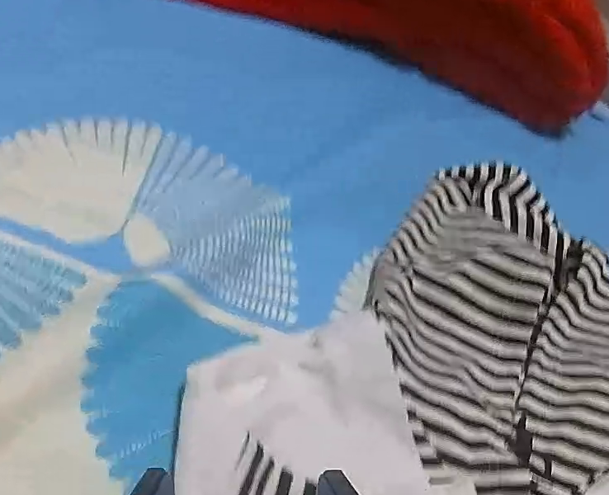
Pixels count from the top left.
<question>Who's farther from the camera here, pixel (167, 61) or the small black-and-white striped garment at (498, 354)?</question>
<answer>pixel (167, 61)</answer>
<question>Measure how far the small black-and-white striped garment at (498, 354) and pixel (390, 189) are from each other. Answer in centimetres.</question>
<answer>17.8 centimetres</answer>
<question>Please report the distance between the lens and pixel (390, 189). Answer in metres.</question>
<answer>0.539 metres</answer>
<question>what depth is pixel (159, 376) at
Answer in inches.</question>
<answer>13.6 inches</answer>
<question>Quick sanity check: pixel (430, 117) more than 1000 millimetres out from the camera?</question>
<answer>no</answer>
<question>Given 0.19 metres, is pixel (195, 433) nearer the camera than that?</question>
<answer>no</answer>
